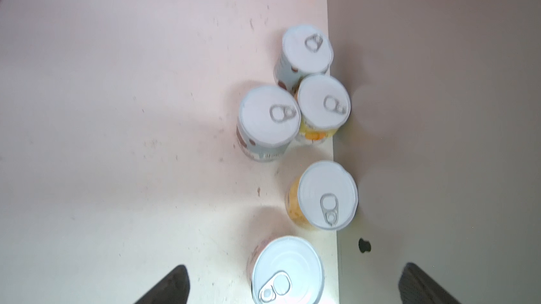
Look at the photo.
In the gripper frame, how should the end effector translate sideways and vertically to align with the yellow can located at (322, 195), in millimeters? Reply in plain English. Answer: Move the gripper 36 mm to the right and 61 mm down.
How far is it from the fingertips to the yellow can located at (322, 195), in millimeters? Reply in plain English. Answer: Around 158 mm, I'd say.
